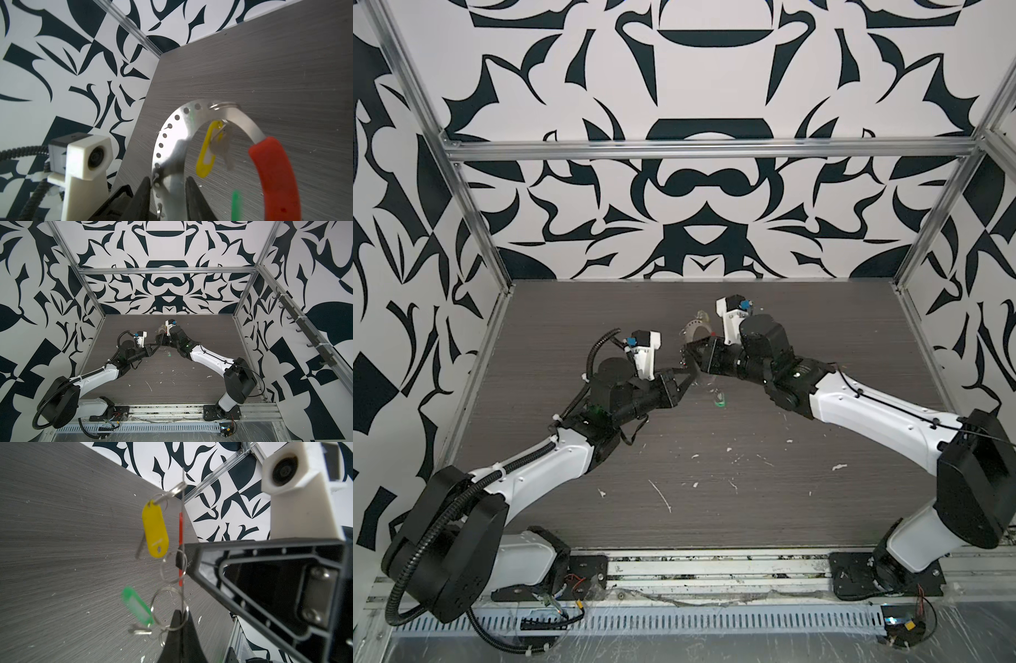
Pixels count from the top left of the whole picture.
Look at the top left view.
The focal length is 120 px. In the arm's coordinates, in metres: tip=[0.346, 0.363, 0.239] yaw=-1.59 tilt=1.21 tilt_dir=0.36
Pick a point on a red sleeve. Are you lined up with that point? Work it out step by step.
Red sleeve: pixel (275, 172)
Going straight down, the gripper lands at: (166, 182)
Error right in the picture ≈ 0.065 m
Error up in the picture ≈ 0.001 m
Picture right, in the arm's axes = (cos(yaw), sin(yaw)) = (cos(-1.59), sin(-1.59)) = (-0.019, -1.000)
Picture up, in the arm's axes = (-sin(yaw), cos(yaw)) = (1.000, -0.019)
Move = error right × picture right + error up × picture up = 0.065 × (-0.019, -1.000) + 0.001 × (1.000, -0.019) = (0.000, -0.065) m
Goal = tip + move = (0.346, 0.363) + (0.000, -0.065) = (0.346, 0.298) m
Length of the move = √(0.000² + (-0.065)²) = 0.065 m
Lined up (within 0.02 m)? 0.065 ≥ 0.02, so no
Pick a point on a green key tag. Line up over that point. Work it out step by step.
Green key tag: pixel (236, 204)
Going straight down, the gripper lands at: (166, 182)
Error right in the picture ≈ -0.029 m (as if seen from straight overhead; perspective puts the point's pixel right of the landing spot)
Error up in the picture ≈ -0.018 m
Picture right, in the arm's axes = (cos(yaw), sin(yaw)) = (cos(-1.59), sin(-1.59)) = (-0.019, -1.000)
Picture up, in the arm's axes = (-sin(yaw), cos(yaw)) = (1.000, -0.019)
Move = error right × picture right + error up × picture up = -0.029 × (-0.019, -1.000) + (-0.018) × (1.000, -0.019) = (-0.017, 0.029) m
Goal = tip + move = (0.346, 0.363) + (-0.017, 0.029) = (0.329, 0.392) m
Length of the move = √((-0.017)² + 0.029²) = 0.034 m
Lined up already (within 0.02 m)? 0.034 ≥ 0.02, so no
